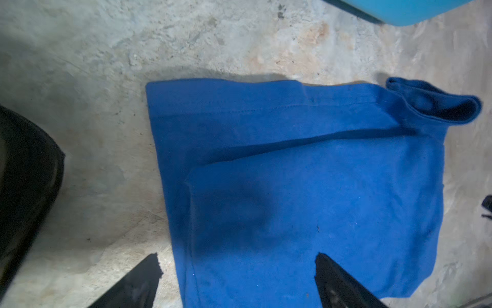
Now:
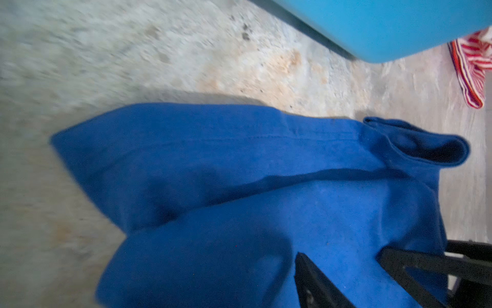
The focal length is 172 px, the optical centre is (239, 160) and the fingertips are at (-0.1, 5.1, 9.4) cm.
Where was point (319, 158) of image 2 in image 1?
[336, 121]
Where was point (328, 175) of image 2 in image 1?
[343, 135]
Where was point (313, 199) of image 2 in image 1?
[329, 154]
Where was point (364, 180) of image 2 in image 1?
[377, 138]
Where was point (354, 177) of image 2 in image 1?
[367, 135]
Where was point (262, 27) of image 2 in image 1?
[294, 5]
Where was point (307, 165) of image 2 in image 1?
[324, 127]
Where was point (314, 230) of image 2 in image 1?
[329, 178]
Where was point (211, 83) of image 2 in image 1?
[254, 58]
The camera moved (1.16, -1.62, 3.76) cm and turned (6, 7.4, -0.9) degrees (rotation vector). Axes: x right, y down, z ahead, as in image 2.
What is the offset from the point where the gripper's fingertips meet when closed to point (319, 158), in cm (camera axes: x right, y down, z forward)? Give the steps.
In image 1: (336, 121)
Lens distortion: small, but non-square pixels can throw off triangulation
Depth by eye ≈ 13.3 cm
Right of the camera = (x − centre x) × depth / focal length = (319 − 239) × 13.3 / 172 = 6.2 cm
Down from the camera = (y − centre y) × depth / focal length = (158 − 160) × 13.3 / 172 = -0.2 cm
Offset = (right, down, depth) − fingertips = (6.2, -0.2, 13.3) − (-0.1, 5.1, 9.4) = (6.3, -5.3, 3.9) cm
Is that point where the fingertips would close? no
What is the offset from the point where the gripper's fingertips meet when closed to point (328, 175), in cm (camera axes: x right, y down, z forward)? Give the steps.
In image 1: (343, 135)
Lens distortion: small, but non-square pixels can throw off triangulation
Depth by eye ≈ 13.4 cm
Right of the camera = (x − centre x) × depth / focal length = (328 − 239) × 13.4 / 172 = 6.9 cm
Down from the camera = (y − centre y) × depth / focal length = (175 − 160) × 13.4 / 172 = 1.2 cm
Offset = (right, down, depth) − fingertips = (6.9, 1.2, 13.4) − (-0.1, 5.1, 9.4) = (7.0, -3.9, 4.0) cm
Is that point where the fingertips would close? no
